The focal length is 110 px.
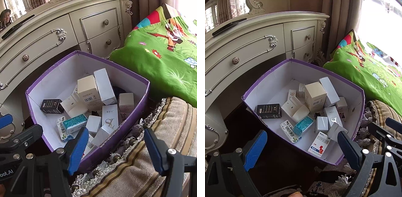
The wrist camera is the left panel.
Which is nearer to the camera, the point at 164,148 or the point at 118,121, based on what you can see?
the point at 164,148

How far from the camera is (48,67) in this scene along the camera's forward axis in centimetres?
44.7

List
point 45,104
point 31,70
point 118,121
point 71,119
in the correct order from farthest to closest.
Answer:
point 31,70
point 45,104
point 71,119
point 118,121

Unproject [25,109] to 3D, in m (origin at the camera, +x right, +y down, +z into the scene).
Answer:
(-0.416, 0.060, 0.532)

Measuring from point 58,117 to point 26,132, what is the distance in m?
0.258

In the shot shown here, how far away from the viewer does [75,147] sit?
0.270ft

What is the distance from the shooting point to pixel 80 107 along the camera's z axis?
351 mm

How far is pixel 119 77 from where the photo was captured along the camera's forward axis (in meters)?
0.301

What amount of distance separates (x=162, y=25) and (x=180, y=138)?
0.448 m

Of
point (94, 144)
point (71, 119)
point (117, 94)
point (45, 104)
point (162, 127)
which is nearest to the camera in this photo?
point (162, 127)

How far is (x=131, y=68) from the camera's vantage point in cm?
27.8

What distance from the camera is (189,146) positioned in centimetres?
8.8

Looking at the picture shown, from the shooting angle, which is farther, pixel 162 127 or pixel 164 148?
pixel 162 127

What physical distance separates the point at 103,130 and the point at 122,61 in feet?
0.633

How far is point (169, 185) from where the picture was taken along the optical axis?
0.036 metres

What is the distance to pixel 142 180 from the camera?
0.084m

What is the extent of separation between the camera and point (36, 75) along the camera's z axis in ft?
1.434

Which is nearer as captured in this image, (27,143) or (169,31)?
(27,143)

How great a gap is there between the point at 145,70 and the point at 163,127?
0.537 feet

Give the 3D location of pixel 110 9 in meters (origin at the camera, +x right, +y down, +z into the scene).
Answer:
(0.038, -0.419, 0.406)

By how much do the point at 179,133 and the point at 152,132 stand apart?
2.02 inches

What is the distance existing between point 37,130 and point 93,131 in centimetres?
16.3

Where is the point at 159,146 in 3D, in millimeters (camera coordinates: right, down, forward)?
(46, 38, 71)
